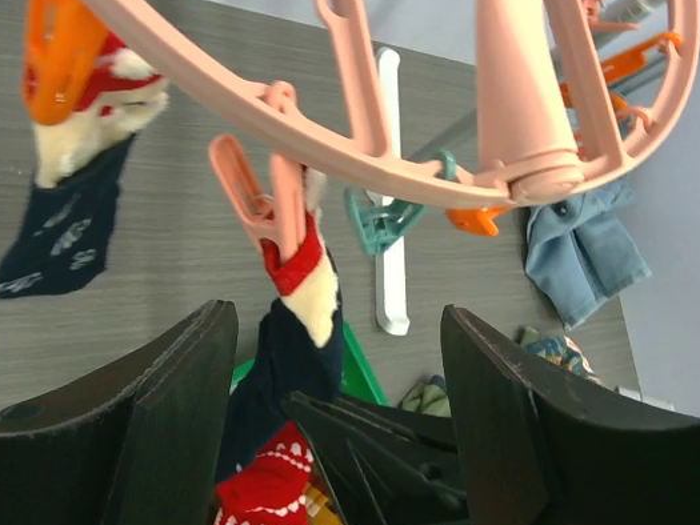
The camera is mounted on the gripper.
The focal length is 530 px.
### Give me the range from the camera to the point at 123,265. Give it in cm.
48.1 centimetres

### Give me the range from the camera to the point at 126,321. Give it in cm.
47.1 centimetres

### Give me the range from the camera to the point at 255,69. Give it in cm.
60.1 centimetres

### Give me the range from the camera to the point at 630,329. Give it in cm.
83.1 centimetres

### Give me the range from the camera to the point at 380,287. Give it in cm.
59.9 centimetres

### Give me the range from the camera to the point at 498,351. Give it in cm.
10.4 centimetres

